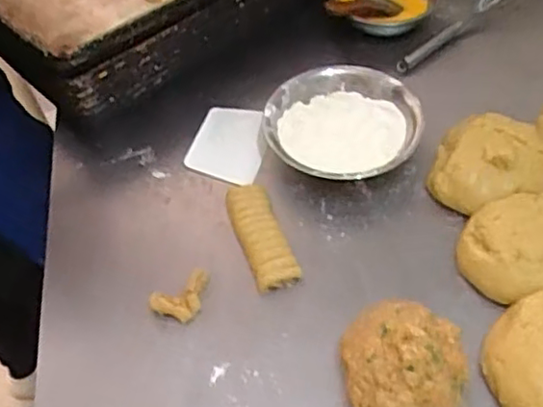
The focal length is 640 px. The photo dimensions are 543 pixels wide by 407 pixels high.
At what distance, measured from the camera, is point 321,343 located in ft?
2.138

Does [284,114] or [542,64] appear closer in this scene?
[284,114]

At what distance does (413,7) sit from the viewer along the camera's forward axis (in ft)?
3.077

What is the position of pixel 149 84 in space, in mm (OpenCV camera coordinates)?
(-162, -159, 875)

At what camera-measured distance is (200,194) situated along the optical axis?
78.5cm

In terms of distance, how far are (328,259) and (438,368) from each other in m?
0.199

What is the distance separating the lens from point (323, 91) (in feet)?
2.782

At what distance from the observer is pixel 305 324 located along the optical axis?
0.667 meters

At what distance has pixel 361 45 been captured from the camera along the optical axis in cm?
96.7

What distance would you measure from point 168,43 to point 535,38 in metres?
0.542

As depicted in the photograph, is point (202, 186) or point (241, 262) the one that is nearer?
point (241, 262)

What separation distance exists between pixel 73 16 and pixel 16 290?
38.6 centimetres

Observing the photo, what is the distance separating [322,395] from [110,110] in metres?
0.468

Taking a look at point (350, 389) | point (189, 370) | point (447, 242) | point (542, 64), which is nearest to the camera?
point (350, 389)

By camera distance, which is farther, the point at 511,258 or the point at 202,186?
the point at 202,186

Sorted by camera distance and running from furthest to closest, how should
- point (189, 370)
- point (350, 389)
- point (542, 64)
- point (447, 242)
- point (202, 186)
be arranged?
point (542, 64) → point (202, 186) → point (447, 242) → point (189, 370) → point (350, 389)

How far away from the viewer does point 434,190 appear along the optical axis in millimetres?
749

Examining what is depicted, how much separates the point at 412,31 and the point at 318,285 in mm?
433

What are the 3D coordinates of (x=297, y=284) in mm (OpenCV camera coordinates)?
(28, 87, 696)

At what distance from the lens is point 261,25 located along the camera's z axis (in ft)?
3.011

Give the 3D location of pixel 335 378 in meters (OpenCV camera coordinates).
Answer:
(0.063, 0.172, 0.629)

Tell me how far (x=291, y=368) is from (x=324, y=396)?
0.043 metres

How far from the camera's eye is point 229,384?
0.636 m
